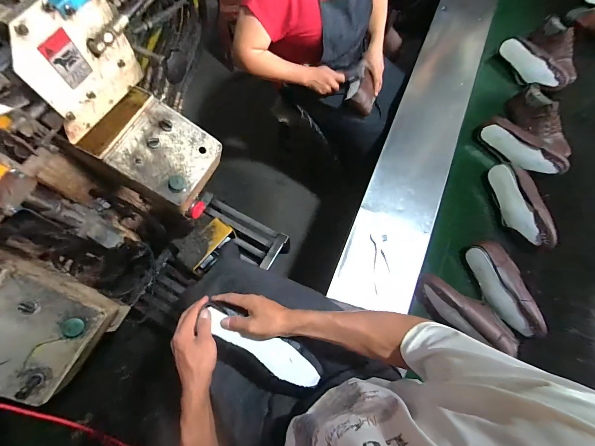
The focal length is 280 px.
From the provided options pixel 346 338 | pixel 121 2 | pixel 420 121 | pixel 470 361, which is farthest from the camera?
pixel 420 121

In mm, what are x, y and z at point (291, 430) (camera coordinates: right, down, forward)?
(-10, 333, 450)

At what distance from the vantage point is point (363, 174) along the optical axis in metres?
1.107

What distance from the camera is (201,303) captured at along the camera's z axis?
1.766ft

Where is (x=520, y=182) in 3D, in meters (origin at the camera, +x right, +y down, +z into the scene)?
(0.669, -0.121, 0.844)

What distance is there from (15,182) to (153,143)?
1.074ft

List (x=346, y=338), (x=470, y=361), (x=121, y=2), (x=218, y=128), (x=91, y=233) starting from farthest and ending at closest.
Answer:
1. (x=218, y=128)
2. (x=91, y=233)
3. (x=121, y=2)
4. (x=346, y=338)
5. (x=470, y=361)

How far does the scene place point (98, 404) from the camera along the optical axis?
1017mm

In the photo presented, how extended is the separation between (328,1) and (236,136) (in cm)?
72.2

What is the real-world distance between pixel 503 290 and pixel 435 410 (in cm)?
62.2

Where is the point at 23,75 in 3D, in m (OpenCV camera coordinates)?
(-0.427, -0.231, 0.438)

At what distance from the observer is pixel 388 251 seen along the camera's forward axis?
804 mm

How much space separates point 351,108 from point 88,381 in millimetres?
1379

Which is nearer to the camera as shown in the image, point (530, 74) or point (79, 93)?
point (79, 93)

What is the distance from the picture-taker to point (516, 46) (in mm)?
1030

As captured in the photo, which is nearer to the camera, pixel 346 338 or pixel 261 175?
pixel 346 338

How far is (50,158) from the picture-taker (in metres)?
0.791

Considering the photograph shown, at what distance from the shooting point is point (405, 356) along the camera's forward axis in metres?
0.433

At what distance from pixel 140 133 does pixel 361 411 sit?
804mm

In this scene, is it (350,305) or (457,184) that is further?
(457,184)

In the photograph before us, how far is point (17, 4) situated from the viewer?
41.1 centimetres

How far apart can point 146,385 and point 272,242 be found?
0.740m

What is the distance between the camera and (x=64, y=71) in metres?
0.486
